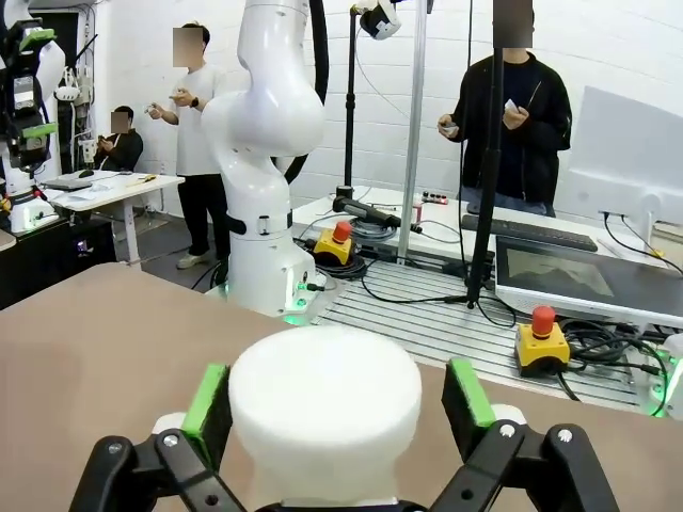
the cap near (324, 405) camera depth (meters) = 0.09
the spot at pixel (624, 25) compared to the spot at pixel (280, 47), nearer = spot at pixel (280, 47)
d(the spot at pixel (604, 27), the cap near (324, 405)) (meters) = 2.78
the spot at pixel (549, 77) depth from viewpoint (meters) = 1.24
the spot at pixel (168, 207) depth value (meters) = 3.76
